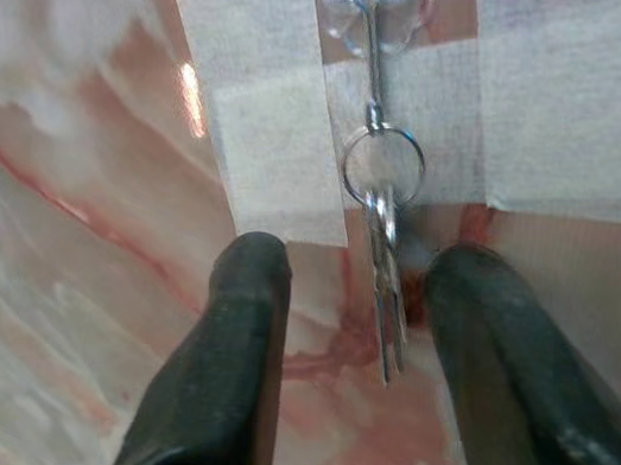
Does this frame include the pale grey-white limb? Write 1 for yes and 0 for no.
0
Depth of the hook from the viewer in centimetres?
9.0 centimetres
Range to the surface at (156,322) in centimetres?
16.2 centimetres
